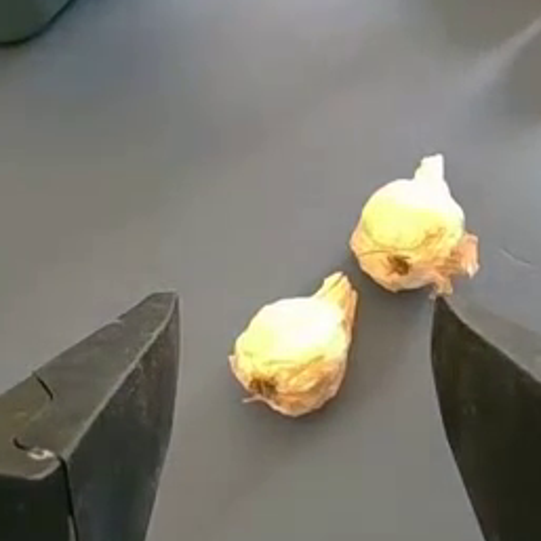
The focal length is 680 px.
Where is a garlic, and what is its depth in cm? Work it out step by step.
Pixel: (291, 352)
Opposite edges: (242, 382), (350, 328)
Size in the image = √((350 - 242)² + (382 - 328)²) = 121 px
Actual size ≈ 4.1 cm
Depth = focal length · actual size / size in the image = 680 · 4.1 / 121 = 23.0 cm
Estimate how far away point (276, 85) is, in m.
0.340
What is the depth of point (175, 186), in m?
0.304
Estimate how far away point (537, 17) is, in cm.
36.7
